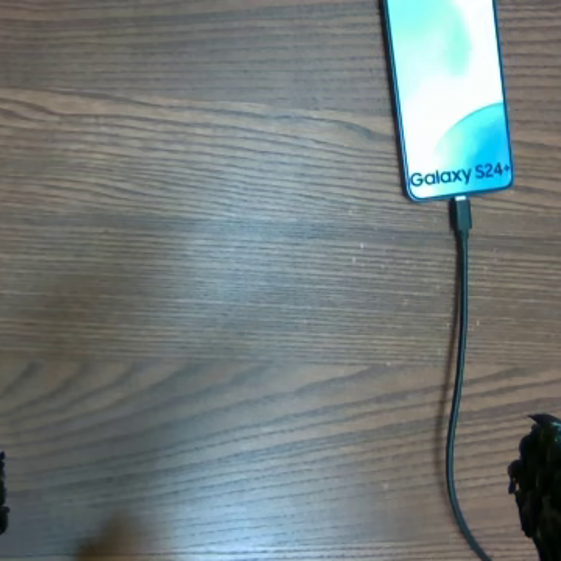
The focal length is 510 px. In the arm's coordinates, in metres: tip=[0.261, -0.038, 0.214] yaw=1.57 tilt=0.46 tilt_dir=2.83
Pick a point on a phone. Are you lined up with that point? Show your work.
Phone: at (451, 94)
Where the gripper would land: (189, 327)
Offset right in the picture: about 0.167 m
Offset up in the picture: about 0.151 m
Picture right, in the arm's axes = (cos(yaw), sin(yaw)) = (cos(1.57), sin(1.57)) = (0.001, 1.000)
Picture up, in the arm's axes = (-sin(yaw), cos(yaw)) = (-1.000, 0.001)
Move = offset right * picture right + offset up * picture up = 0.167 * (0.001, 1.000) + 0.151 * (-1.000, 0.001) = (-0.151, 0.167) m
Goal = tip + move = (0.261, -0.038) + (-0.151, 0.167) = (0.110, 0.129) m
Distance to move = sqrt((-0.151)^2 + 0.167^2) = 0.225 m
Lined up (within 0.02 m)? 0.225 >= 0.02, so no
